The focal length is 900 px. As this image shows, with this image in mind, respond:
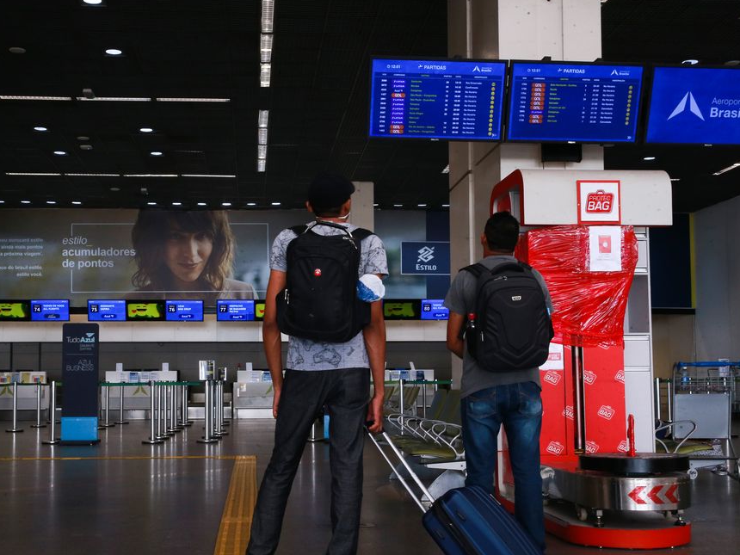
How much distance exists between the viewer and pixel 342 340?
339 centimetres

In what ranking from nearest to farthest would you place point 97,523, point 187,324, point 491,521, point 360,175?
point 491,521 → point 97,523 → point 360,175 → point 187,324

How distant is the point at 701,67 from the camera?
6663 mm

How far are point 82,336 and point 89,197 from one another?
6863 mm

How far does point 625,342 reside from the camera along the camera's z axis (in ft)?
20.0

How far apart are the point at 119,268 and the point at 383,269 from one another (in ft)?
55.6

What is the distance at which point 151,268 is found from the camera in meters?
19.6

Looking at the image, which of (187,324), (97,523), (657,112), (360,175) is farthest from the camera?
(187,324)

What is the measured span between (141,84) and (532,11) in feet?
20.3

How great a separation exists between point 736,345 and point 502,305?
1664cm

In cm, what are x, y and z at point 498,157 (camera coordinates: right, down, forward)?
(93, -88, 662)

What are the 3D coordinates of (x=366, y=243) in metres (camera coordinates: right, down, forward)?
(-0.02, -0.13, 3.54)

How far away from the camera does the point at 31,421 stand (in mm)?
18126

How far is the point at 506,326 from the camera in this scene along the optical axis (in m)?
4.09

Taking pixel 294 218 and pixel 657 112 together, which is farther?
pixel 294 218

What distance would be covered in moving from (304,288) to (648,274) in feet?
10.9

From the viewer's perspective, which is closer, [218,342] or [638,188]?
[638,188]

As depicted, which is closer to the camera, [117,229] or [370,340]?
[370,340]

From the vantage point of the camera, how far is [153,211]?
64.7ft

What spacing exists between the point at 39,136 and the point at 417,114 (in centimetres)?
874

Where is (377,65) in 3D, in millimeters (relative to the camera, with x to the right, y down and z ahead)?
(52, -1546, 6613)

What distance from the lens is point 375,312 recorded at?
137 inches

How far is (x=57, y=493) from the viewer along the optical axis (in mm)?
7061
